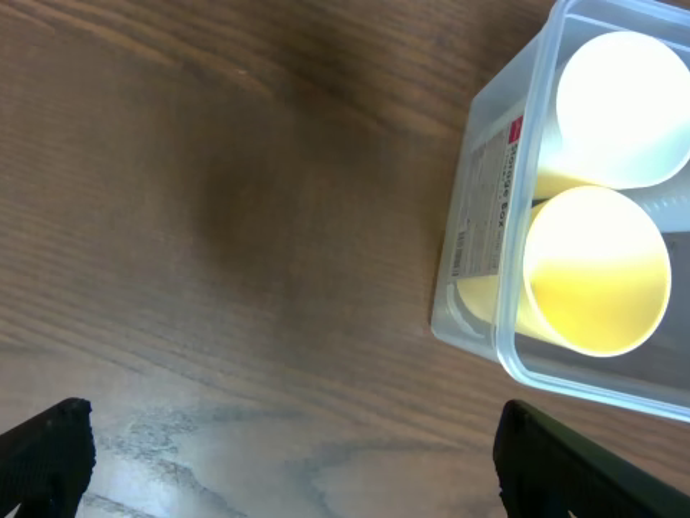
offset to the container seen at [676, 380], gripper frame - right 10.2 in, then down 5.4 in, then forward 6.8 in
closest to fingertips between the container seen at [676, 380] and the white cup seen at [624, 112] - the white cup
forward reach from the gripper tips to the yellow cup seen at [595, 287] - 5.5 in
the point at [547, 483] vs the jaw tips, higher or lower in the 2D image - lower
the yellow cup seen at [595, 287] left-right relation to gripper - right
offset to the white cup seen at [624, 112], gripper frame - right 6.4 in, then up 1.5 in, then forward 6.3 in
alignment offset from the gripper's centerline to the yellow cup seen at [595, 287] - right 6.3 in, then down 1.8 in
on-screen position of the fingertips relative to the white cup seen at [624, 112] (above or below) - below
